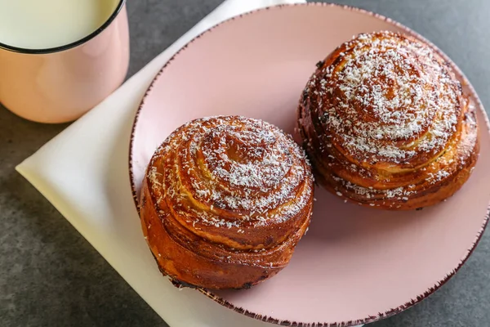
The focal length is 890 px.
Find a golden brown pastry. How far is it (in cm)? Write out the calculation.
Pixel: (388, 123)
Edge pixels: (324, 60), (455, 190)
Apparent size = sqrt((455 - 324)^2 + (190 - 60)^2) = 185 px
True size ≈ 10.2 cm
Depth = focal length * true size / apparent size = 890 * 10.2 / 185 = 49.1 cm
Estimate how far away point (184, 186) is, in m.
0.462
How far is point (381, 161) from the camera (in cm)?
48.6
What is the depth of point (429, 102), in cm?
48.9
